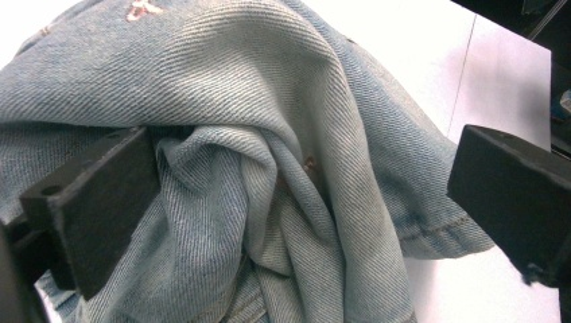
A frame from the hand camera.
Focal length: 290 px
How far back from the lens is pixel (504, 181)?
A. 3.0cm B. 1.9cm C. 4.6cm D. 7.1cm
D
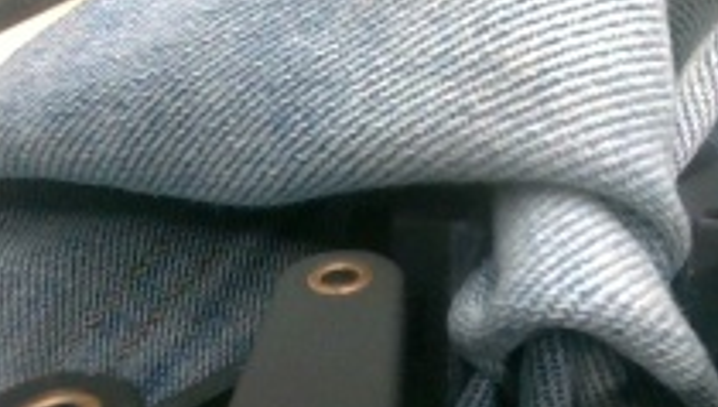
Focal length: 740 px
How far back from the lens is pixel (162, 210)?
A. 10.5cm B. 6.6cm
A
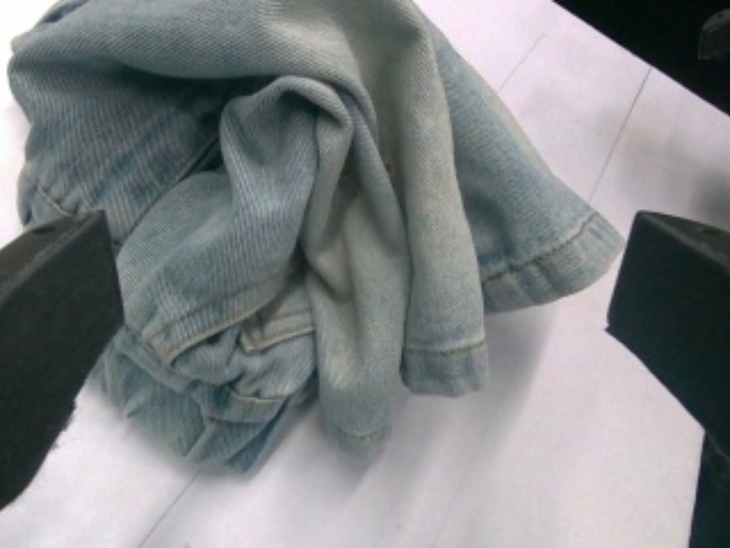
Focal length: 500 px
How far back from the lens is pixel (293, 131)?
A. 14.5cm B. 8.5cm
A
